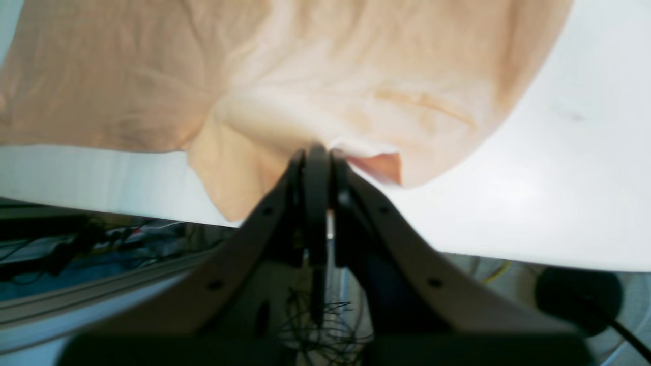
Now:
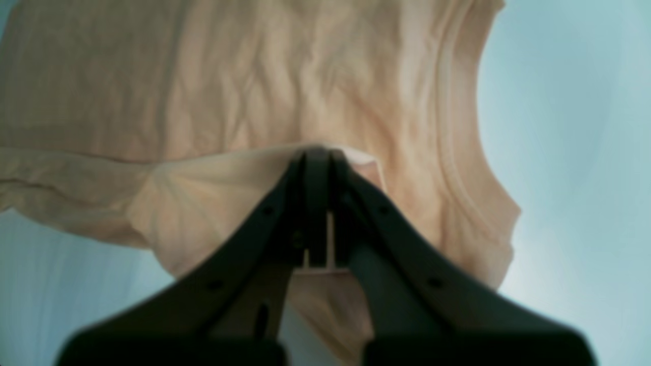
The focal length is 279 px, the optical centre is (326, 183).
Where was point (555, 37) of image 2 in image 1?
out of view
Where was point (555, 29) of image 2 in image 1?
out of view
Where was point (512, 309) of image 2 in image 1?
on the gripper
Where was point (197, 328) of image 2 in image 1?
on the gripper
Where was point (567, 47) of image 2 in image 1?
out of view
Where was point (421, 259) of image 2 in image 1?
on the gripper
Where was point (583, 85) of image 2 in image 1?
out of view
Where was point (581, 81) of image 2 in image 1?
out of view
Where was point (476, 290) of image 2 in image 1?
on the gripper
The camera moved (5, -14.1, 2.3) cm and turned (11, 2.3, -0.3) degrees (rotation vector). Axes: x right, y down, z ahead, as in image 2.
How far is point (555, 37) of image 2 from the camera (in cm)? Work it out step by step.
Match in image 1: out of view, so can't triangulate
Depth ≈ 17.2 cm
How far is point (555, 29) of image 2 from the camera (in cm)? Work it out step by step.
Match in image 1: out of view, so can't triangulate
Depth ≈ 17.2 cm
